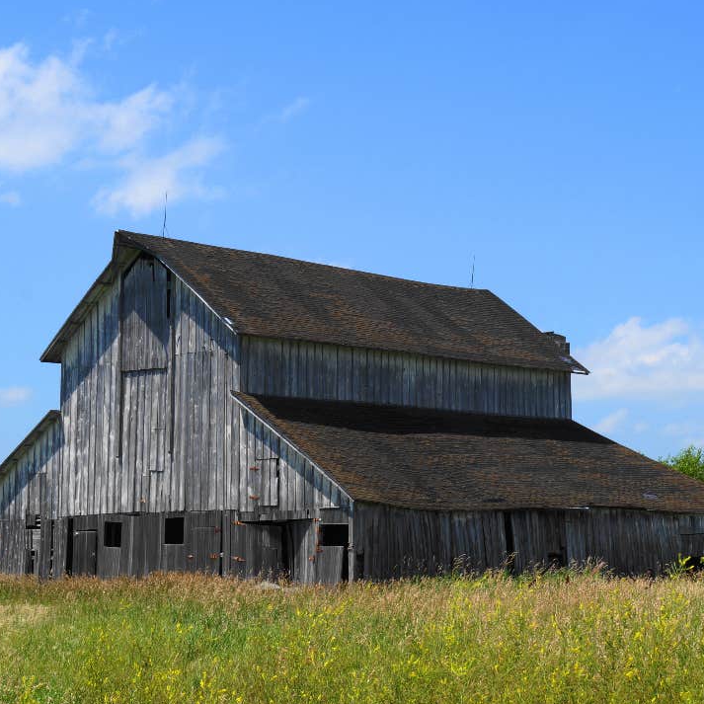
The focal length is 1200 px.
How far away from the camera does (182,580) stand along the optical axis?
27954mm

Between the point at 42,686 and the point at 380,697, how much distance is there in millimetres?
4919

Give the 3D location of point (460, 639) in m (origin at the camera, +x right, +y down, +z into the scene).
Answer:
(1.25, 3.30, 13.85)

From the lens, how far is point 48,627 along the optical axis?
745 inches

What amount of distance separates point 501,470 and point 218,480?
25.8 feet

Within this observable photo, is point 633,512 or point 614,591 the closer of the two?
point 614,591

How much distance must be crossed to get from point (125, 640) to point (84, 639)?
778 mm

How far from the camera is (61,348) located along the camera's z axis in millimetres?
38606

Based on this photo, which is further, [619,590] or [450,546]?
[450,546]

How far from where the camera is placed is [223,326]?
3369 cm

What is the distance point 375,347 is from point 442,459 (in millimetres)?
4994

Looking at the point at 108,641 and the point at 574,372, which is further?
the point at 574,372

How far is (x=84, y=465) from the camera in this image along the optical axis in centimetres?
3689

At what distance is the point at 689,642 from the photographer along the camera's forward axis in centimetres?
1280

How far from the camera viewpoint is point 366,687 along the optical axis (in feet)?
39.8

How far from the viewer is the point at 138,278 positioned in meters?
36.1

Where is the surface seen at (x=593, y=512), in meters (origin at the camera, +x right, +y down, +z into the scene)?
(6.79, 4.52, 33.80)

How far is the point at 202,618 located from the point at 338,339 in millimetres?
17083

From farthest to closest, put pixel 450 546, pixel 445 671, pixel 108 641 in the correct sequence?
pixel 450 546 → pixel 108 641 → pixel 445 671

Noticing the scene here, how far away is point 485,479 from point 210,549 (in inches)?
300

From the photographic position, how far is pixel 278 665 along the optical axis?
13647mm

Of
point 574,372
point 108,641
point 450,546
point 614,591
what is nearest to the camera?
point 108,641

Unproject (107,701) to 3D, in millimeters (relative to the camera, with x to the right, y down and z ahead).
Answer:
(-2620, 3741, 12966)
